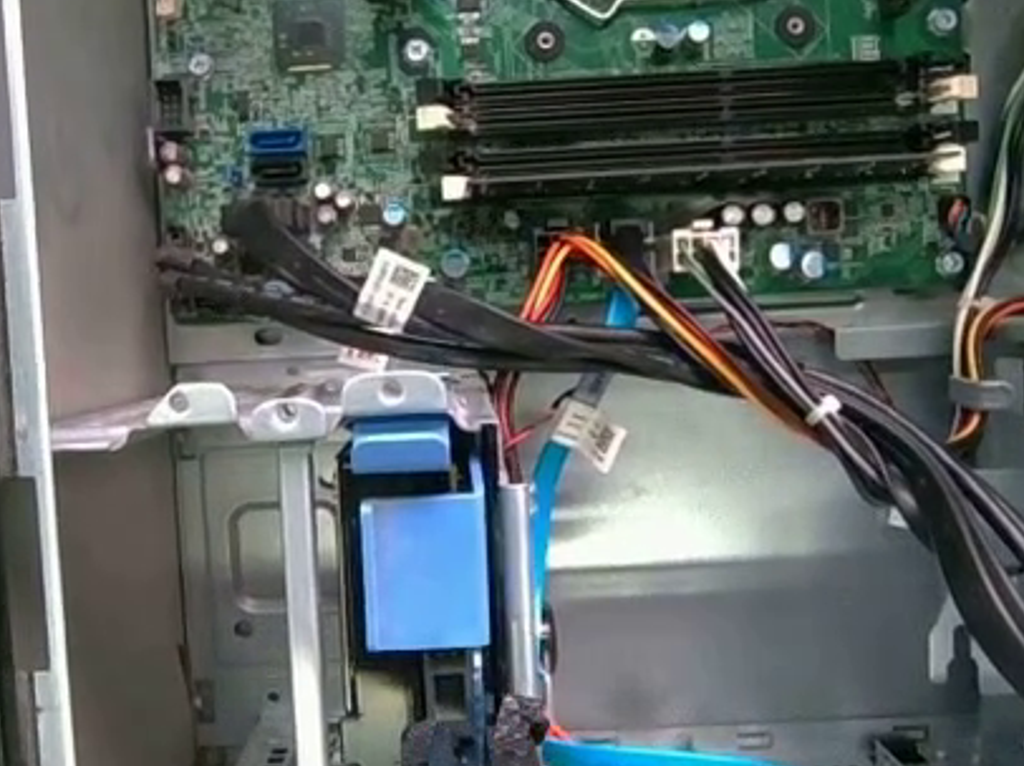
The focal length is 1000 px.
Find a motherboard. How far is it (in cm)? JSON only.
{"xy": [485, 8], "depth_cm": 30.1}
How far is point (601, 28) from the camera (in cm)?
30.0
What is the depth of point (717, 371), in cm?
25.2
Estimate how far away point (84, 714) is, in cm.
22.7
